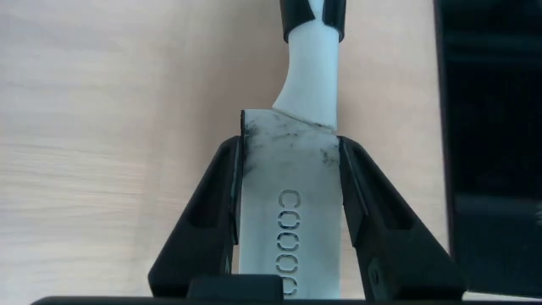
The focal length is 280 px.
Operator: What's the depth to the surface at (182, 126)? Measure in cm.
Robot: about 21.1 cm
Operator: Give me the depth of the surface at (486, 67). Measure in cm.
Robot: about 21.1 cm
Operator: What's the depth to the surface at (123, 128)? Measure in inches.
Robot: about 8.3 in
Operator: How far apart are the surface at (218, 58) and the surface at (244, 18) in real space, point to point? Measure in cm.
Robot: about 4.4 cm
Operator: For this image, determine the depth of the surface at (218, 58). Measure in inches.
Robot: about 8.9 in
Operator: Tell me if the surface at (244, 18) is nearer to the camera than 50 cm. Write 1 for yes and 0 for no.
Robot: 1
